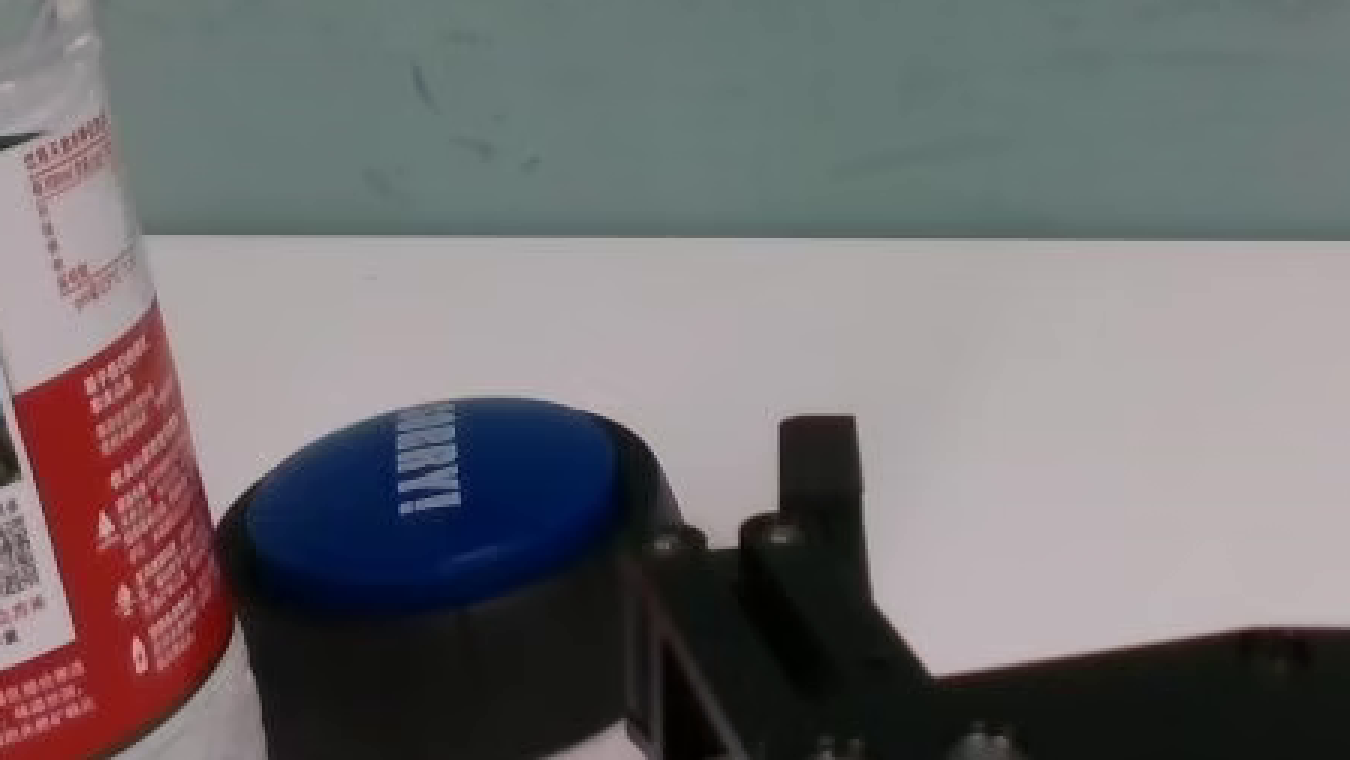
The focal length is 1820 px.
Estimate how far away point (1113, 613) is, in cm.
32.4
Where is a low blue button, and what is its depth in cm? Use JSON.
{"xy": [432, 508], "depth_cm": 30.0}
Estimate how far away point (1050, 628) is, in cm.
32.1
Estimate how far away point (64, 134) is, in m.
0.234
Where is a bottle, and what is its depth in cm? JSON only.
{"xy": [19, 698], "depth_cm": 23.6}
